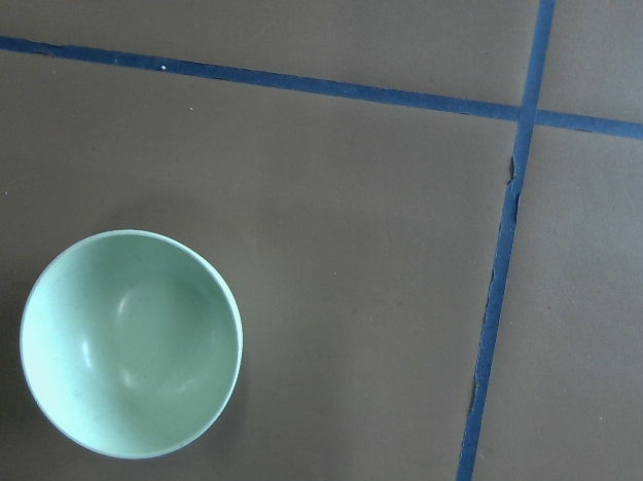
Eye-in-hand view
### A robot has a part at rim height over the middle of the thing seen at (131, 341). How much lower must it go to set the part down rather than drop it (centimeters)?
4.4

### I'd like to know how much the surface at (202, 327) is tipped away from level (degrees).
5

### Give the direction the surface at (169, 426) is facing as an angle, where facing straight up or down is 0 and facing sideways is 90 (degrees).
65

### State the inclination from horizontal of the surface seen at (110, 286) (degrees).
52

